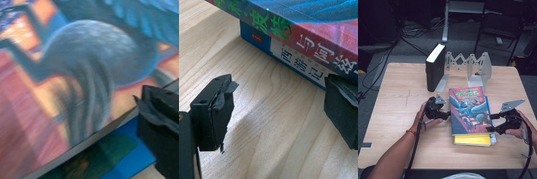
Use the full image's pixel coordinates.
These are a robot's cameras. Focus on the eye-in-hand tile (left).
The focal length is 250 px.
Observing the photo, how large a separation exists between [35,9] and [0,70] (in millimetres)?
42

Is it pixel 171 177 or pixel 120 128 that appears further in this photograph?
pixel 120 128

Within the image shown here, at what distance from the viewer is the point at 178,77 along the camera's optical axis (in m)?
0.115

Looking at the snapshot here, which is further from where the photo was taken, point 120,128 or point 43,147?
point 120,128

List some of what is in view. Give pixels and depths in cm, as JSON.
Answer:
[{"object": "winged creature", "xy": [67, 33], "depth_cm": 12.6}]

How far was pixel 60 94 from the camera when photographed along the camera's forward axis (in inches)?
4.36

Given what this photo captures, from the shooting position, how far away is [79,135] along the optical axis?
0.103 meters

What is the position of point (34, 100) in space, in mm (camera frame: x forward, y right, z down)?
(109, -25, 5)

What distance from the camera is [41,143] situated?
101 millimetres

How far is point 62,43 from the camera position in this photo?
0.404 ft

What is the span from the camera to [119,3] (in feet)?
0.441

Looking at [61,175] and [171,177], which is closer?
[171,177]

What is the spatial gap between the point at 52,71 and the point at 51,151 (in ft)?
0.122

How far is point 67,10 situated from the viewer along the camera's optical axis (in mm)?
133

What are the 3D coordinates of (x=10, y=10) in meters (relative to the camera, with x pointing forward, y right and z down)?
(0.133, -0.045, -0.045)

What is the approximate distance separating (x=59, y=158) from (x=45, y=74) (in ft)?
0.128

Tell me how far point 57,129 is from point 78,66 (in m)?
0.032

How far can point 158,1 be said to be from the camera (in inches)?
5.30
